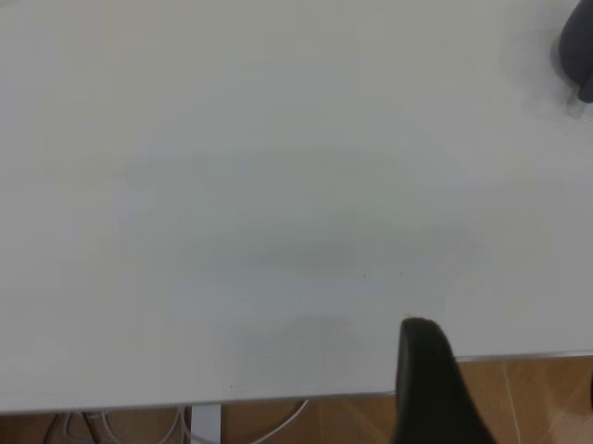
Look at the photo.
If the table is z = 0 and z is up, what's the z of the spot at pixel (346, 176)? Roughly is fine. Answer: It's 0in up.
